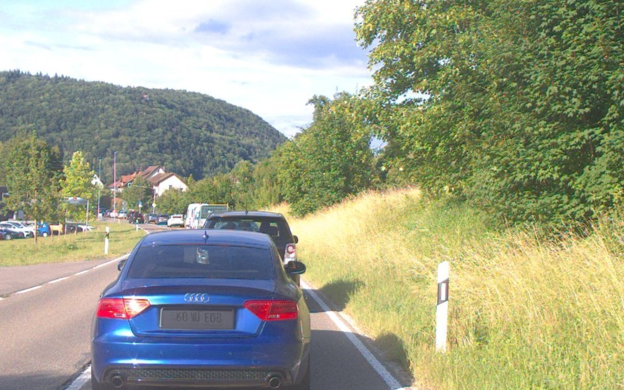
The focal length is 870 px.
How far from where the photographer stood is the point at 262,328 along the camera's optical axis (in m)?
6.52

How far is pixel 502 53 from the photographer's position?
20.4m

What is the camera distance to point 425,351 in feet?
31.3

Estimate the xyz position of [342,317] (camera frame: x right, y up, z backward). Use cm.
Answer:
(47, -184, -1365)

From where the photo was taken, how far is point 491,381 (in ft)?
24.9

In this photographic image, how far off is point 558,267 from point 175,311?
6361 millimetres

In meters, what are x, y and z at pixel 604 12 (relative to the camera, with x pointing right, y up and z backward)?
(5.50, 3.26, -16.61)

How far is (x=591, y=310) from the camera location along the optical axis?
31.0 ft

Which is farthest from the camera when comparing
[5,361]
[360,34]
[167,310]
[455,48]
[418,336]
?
[360,34]

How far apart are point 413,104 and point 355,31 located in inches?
114

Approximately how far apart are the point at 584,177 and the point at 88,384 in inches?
476

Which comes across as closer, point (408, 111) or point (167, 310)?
point (167, 310)

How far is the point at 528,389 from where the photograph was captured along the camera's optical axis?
22.8 ft

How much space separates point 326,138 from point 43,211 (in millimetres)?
19514

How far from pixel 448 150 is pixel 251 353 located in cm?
2079

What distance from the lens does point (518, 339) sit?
9228 mm

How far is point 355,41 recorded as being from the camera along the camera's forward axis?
1058 inches

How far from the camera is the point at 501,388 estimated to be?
286 inches

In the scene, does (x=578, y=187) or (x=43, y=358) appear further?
(x=578, y=187)

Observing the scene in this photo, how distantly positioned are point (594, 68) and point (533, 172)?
2449 millimetres

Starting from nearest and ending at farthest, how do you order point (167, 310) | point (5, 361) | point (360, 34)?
point (167, 310) → point (5, 361) → point (360, 34)

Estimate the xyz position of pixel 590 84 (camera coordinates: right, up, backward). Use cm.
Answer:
(541, 204, -1716)
